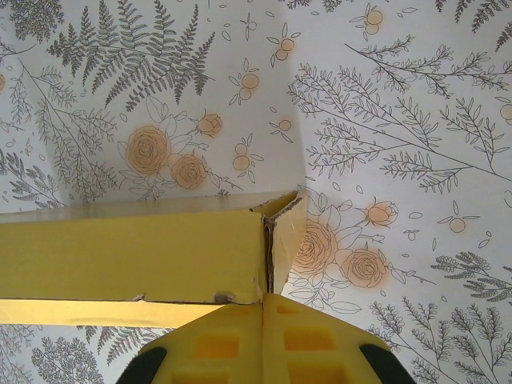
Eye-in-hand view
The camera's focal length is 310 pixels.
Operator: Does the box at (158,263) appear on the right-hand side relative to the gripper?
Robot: No.
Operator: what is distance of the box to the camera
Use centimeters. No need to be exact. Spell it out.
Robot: Nine centimetres.
